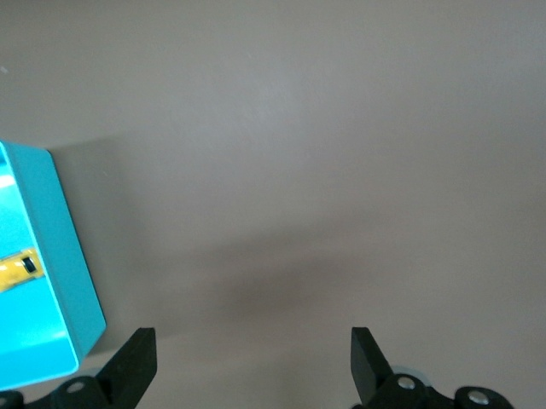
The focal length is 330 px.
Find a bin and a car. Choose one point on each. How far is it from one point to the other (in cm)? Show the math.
Bin: pixel (64, 265), depth ≈ 46.1 cm
Car: pixel (14, 273), depth ≈ 48.0 cm
Offset across the image ≈ 8.6 cm
Depth offset = 48.0 − 46.1 = 1.9 cm
Distance = √(offset across the image² + depth offset²) = √(8.6² + 1.9²) = 8.8 cm
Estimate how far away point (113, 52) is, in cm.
48.2
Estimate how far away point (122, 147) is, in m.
0.502
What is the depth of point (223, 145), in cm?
50.7
